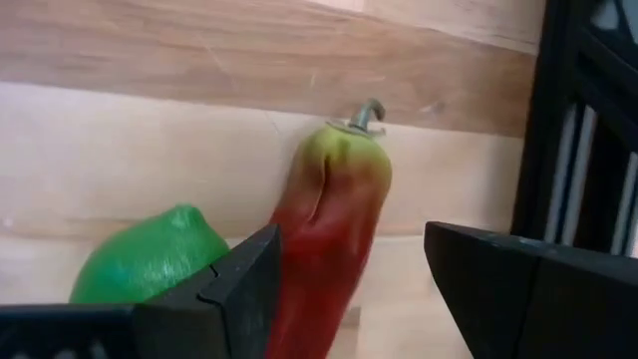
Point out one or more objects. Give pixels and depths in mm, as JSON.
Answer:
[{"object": "red chili pepper", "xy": [329, 234], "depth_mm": 116}]

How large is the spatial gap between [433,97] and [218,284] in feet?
0.365

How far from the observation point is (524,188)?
15.9cm

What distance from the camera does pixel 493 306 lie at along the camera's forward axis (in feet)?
0.234

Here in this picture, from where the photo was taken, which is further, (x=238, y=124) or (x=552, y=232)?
(x=552, y=232)

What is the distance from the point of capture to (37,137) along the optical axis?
95mm

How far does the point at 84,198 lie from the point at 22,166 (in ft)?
0.060

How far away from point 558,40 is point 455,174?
80 mm

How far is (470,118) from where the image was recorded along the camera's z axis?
0.142 m

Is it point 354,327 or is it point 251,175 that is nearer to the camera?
point 251,175

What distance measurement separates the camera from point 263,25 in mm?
110

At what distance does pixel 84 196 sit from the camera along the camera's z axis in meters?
0.101

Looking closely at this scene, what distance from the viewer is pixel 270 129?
11.6cm

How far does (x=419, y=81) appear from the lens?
0.131 m

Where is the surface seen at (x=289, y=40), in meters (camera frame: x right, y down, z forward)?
(-0.013, -0.049, 0.113)

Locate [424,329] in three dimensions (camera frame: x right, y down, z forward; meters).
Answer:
(0.047, 0.070, 0.152)

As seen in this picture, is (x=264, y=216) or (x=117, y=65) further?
(x=264, y=216)

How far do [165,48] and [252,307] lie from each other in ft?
0.274
